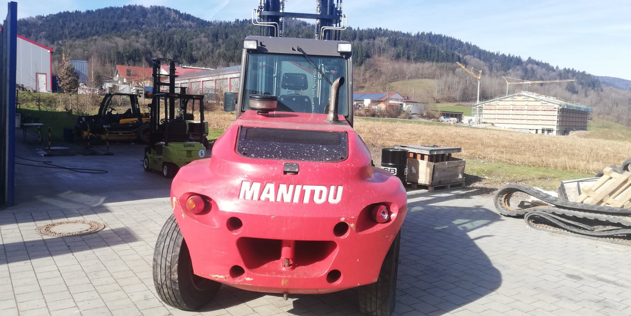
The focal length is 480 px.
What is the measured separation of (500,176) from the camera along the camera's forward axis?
13.1 m

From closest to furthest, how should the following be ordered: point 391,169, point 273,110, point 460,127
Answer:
point 273,110
point 391,169
point 460,127

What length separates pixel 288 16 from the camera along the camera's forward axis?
37.5ft

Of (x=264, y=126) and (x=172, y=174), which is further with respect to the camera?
(x=172, y=174)

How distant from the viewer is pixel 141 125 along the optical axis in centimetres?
1957

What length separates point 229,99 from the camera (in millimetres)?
6098

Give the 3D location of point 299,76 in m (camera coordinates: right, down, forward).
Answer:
(-0.20, -1.00, 5.86)

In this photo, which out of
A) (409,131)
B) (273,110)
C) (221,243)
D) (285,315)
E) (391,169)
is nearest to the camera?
(221,243)

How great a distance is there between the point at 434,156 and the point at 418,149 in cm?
40

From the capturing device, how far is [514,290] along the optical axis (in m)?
5.02

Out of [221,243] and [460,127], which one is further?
[460,127]

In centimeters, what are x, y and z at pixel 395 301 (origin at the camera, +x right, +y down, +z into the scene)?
(76, 135, 449)

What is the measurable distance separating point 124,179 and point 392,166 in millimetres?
6113

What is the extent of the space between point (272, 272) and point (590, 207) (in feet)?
19.6

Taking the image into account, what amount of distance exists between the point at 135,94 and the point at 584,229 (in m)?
17.1

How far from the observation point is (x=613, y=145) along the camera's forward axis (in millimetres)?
30967

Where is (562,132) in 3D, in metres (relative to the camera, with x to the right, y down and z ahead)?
(38.21, -3.89, 73.71)

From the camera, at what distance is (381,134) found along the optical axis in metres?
25.9

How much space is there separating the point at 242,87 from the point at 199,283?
2656 millimetres

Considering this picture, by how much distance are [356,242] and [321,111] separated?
258cm

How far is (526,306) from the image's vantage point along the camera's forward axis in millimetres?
4584

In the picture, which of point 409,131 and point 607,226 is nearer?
point 607,226

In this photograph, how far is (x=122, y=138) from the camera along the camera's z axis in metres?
19.3
